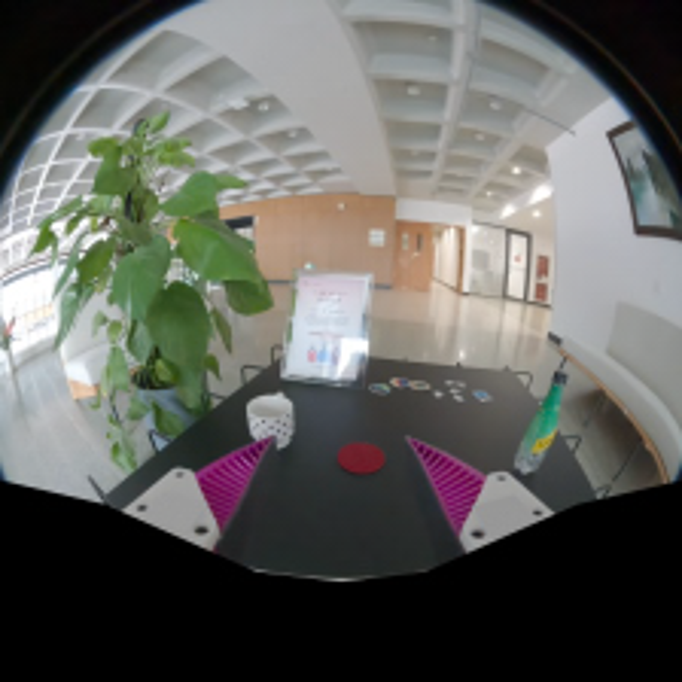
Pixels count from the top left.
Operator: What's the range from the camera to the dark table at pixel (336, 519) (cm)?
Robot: 32.3 cm
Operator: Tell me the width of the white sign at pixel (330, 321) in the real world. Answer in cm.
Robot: 22.3 cm
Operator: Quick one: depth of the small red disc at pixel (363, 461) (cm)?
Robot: 45.1 cm
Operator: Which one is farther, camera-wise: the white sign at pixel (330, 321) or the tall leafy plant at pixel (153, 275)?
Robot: the white sign
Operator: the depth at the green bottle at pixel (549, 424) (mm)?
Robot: 338 mm
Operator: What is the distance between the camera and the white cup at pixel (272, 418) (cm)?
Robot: 44.2 cm
